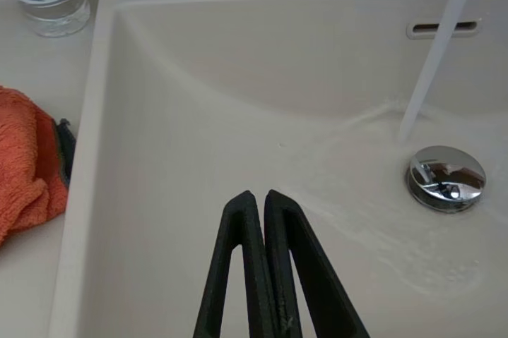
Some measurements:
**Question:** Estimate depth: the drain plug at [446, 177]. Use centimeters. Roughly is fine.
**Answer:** The drain plug at [446, 177] sits about 42 centimeters away.

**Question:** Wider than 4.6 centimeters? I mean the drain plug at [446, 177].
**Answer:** yes

